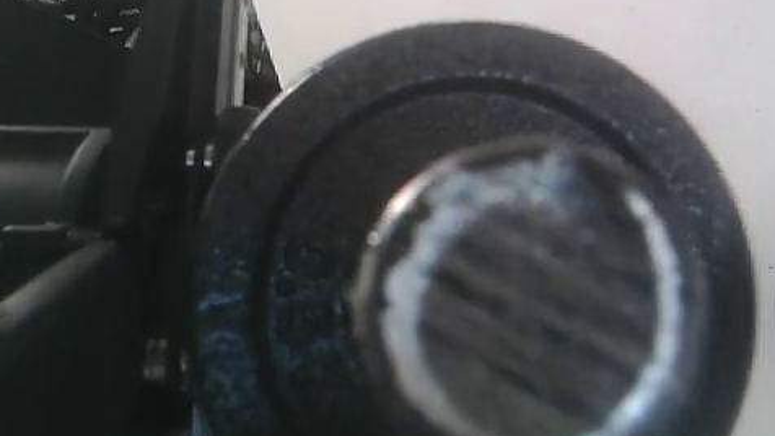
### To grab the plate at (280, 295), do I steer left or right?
left

